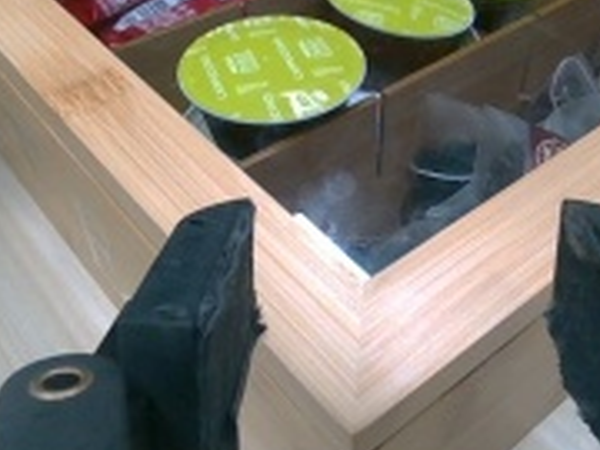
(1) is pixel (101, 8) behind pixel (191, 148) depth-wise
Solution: yes
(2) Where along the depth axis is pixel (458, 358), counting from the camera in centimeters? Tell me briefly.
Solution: The image puts pixel (458, 358) at a depth of 13.2 centimeters.
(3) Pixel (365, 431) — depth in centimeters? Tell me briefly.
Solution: Pixel (365, 431) is at a depth of 12.4 centimeters.
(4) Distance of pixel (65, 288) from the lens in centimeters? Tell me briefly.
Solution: In camera coordinates, pixel (65, 288) has a depth of 25.8 centimeters.
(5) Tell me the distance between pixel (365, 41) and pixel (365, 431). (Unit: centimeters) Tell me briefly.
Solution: distance from pixel (365, 41) to pixel (365, 431) is roughly 14.7 centimeters
